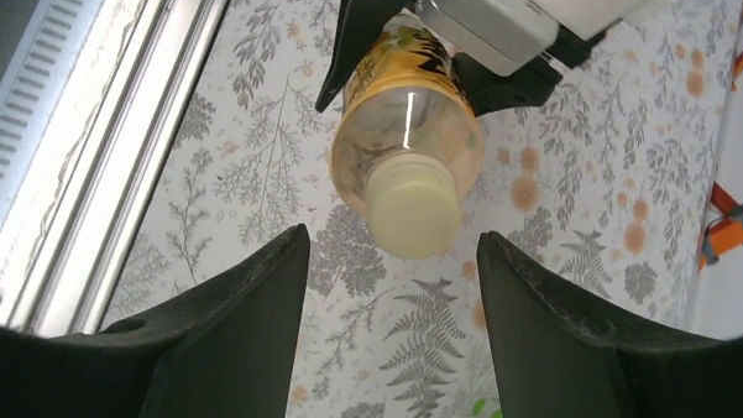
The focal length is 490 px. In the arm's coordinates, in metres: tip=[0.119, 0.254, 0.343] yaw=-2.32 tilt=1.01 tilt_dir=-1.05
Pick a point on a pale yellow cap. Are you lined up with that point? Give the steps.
Pale yellow cap: at (411, 187)
Where the gripper would land if lowered straight down: (386, 240)
Gap right in the image ≈ 0.004 m
Gap up in the image ≈ 0.016 m
Image right, in the arm's axes = (cos(yaw), sin(yaw)) = (cos(-2.32), sin(-2.32)) = (-0.681, -0.732)
Image up, in the arm's axes = (-sin(yaw), cos(yaw)) = (0.732, -0.681)
Move = gap right * image right + gap up * image up = 0.004 * (-0.681, -0.732) + 0.016 * (0.732, -0.681) = (0.009, -0.014) m
Target = tip + move = (0.119, 0.254) + (0.009, -0.014) = (0.128, 0.240) m
Distance to move = sqrt(0.009^2 + (-0.014)^2) = 0.017 m
Lined up (within 0.02 m)? 0.017 < 0.02, so yes
